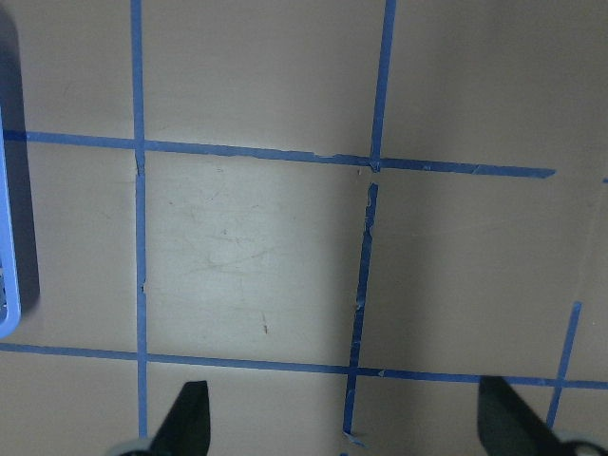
Depth ordering question: the spot at (410, 371) in front of the spot at (444, 110) relative to the camera? Write 1 for yes and 0 for no.

0

Depth ordering question: the spot at (104, 131) in front of the spot at (366, 423) relative to the camera? Write 1 for yes and 0 for no.

1

Compute the depth of the spot at (229, 297) in camera coordinates. (in centimetres) Number only.

48.6

i need the depth for the spot at (421, 137)
(in centimetres) Number only.

44.4

